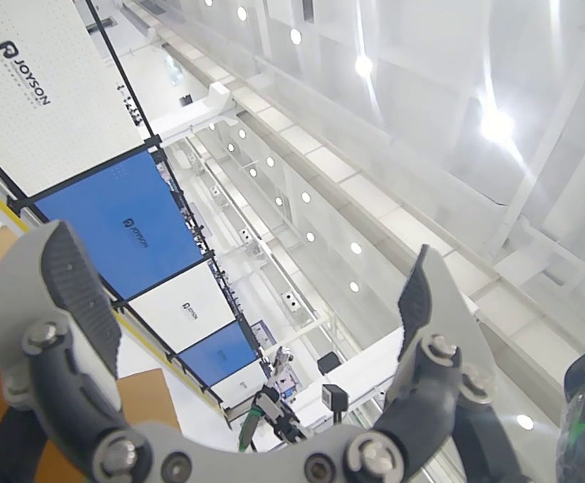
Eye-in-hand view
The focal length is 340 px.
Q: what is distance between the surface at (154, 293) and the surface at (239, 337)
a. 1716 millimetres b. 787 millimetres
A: a
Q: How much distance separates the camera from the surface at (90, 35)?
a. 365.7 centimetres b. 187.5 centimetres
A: b
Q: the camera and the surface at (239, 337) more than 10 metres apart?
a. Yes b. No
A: b
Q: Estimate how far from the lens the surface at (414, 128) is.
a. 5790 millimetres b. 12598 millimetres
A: a
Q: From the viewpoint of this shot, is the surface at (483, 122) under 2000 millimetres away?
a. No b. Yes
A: a
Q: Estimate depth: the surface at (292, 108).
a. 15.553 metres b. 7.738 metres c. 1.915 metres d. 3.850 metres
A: b
